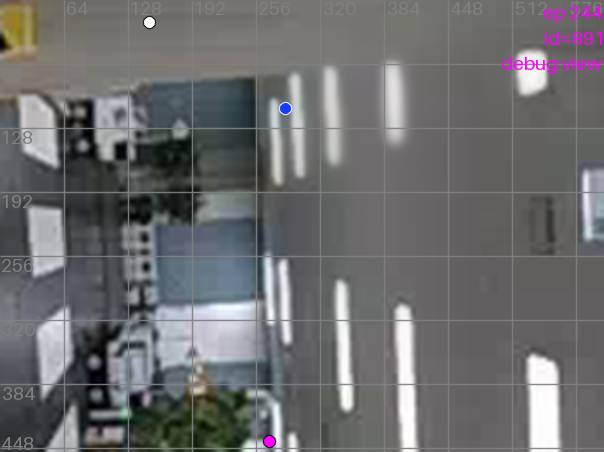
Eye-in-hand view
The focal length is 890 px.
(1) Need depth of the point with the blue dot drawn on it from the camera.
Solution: About 893 cm.
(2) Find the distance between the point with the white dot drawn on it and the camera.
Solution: About 204 cm.
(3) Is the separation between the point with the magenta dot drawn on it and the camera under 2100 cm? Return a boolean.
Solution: True
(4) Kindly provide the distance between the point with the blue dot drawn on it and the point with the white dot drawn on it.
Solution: About 692 cm.
